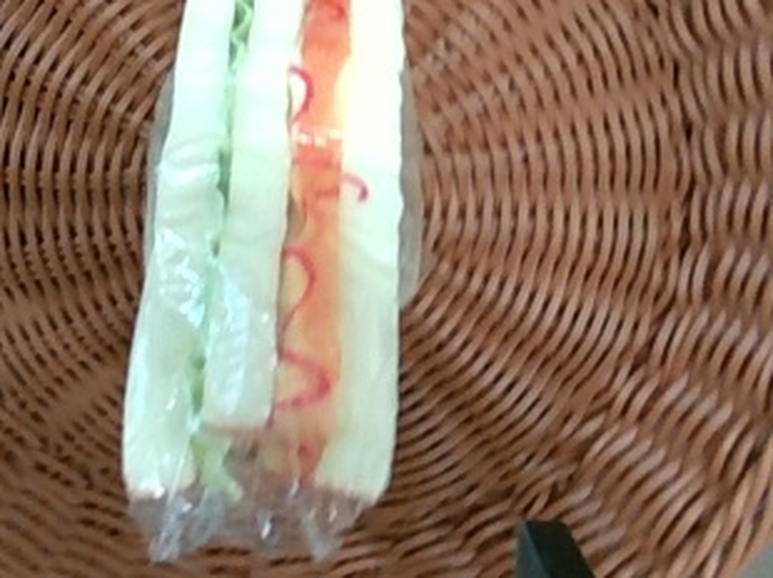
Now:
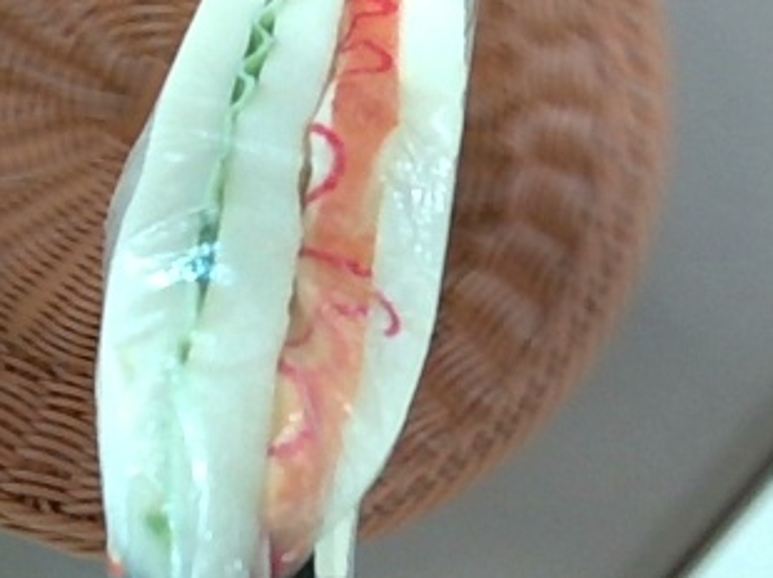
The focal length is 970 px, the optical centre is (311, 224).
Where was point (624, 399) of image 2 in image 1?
out of view
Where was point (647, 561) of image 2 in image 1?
out of view
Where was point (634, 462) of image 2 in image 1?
out of view
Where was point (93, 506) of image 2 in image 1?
out of view
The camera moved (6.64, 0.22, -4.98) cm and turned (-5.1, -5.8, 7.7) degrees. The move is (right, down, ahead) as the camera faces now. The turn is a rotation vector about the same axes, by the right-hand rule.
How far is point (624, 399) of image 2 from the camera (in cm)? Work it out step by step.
In image 1: out of view, so can't triangulate
Estimated depth ≈ 35.2 cm
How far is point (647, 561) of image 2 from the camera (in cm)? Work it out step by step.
In image 1: out of view, so can't triangulate
Estimated depth ≈ 37.0 cm
